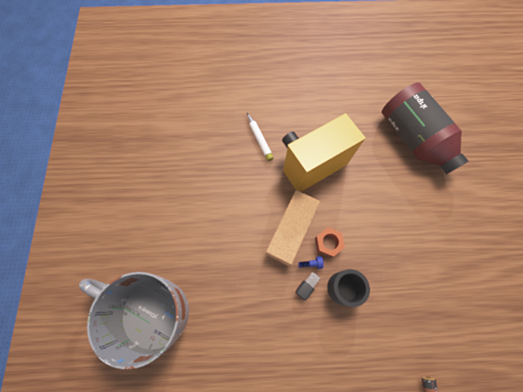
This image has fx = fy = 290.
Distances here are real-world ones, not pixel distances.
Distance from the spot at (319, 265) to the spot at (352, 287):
5.0 cm
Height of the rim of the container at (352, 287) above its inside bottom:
3.1 cm
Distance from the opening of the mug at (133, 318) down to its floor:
6.4 cm
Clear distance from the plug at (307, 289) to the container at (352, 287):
1.2 cm
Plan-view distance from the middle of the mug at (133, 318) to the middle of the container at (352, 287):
23.1 cm
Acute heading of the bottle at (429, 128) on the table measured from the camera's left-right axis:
61°
